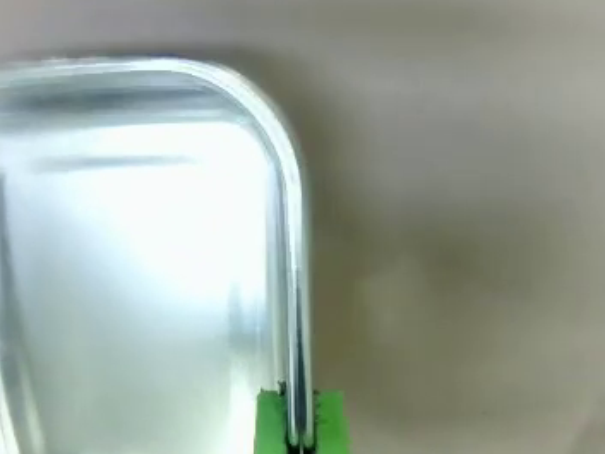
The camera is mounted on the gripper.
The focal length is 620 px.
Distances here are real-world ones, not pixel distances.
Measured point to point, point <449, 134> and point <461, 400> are 8 cm apart.
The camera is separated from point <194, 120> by 17 cm.
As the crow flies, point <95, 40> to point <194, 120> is 4 cm.
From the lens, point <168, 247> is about 18 cm away.
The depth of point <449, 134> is 17 cm.
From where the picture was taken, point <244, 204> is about 18 cm away.
